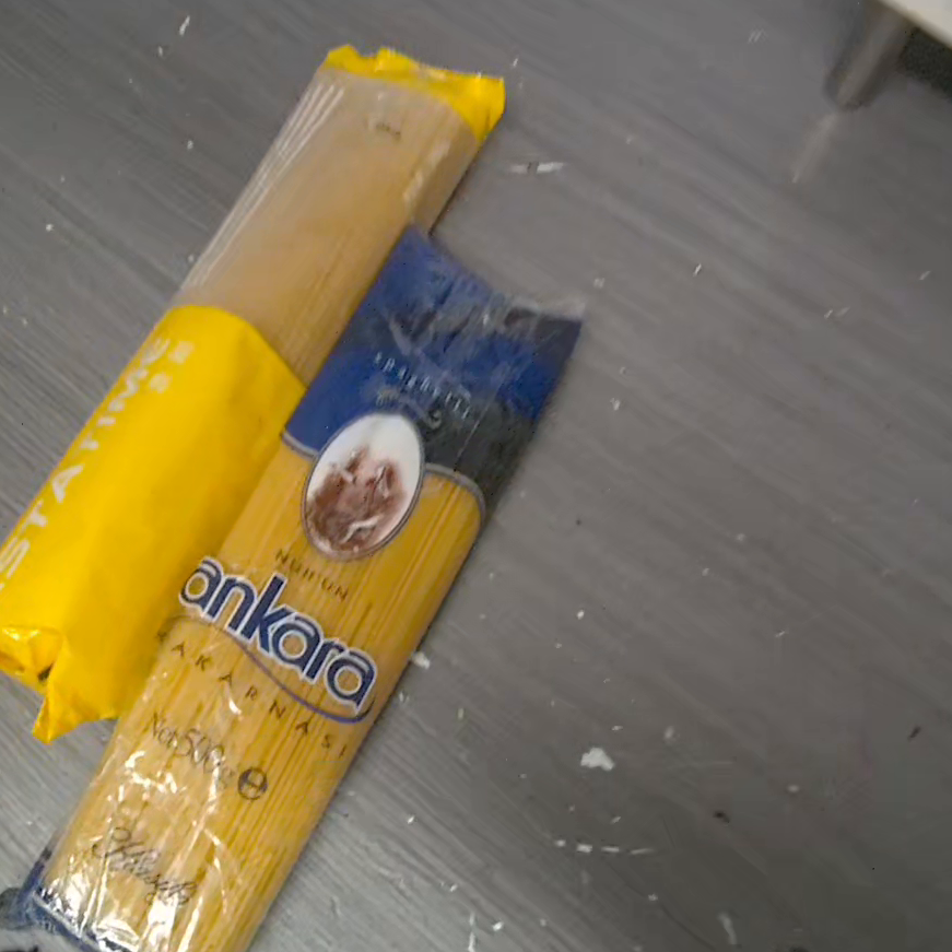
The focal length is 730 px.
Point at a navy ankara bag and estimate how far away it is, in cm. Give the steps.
Position in the image: (312, 607)
Opposite edges: (195, 568), (398, 684)
Size in the image = sqrt((398 - 195)**2 + (684 - 568)**2) = 234 px
Real size ~ 8.1 cm
Distance = focal length * real size / size in the image = 730 * 8.1 / 234 = 25.3 cm
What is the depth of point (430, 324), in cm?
28.1
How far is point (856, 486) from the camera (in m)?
0.285
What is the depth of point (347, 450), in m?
0.267
